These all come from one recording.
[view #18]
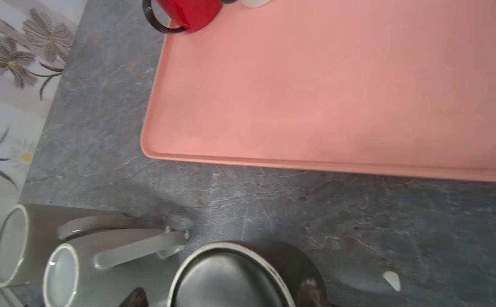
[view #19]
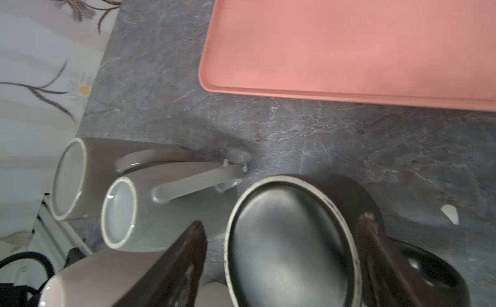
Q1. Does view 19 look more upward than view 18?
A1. No

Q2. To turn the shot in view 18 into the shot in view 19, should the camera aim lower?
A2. Yes

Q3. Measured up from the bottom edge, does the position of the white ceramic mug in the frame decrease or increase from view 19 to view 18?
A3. Decrease

